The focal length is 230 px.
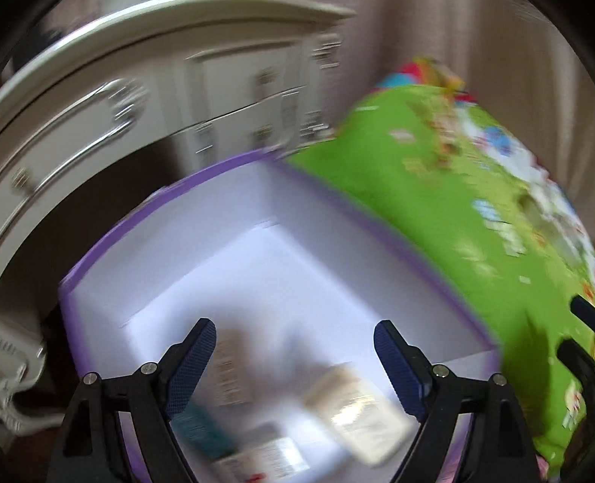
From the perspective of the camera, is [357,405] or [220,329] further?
[220,329]

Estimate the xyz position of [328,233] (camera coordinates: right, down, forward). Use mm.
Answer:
(31, -8, 235)

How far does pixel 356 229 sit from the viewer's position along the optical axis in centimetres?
20.1

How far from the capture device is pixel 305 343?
0.745 ft

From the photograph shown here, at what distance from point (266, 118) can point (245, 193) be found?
20.4cm

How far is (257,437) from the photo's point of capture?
0.160 m

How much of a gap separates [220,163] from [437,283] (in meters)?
0.226

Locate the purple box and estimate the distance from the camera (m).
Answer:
(207, 174), 0.211 m

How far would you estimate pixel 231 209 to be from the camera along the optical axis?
26.0 cm

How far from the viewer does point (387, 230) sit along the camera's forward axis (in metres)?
0.177

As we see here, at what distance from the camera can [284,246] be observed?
29.7cm

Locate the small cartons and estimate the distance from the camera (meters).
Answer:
(356, 413), 0.148 meters

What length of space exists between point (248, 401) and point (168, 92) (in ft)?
1.214

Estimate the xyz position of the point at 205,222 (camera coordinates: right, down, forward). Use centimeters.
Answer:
(-10.1, -2.2, 24.3)

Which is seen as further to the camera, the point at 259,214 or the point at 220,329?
the point at 259,214

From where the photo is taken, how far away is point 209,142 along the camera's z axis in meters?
0.317

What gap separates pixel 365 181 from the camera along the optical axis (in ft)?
0.640

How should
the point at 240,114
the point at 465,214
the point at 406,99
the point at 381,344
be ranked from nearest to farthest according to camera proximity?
the point at 381,344
the point at 465,214
the point at 406,99
the point at 240,114

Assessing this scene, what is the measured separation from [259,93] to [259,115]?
0.042m
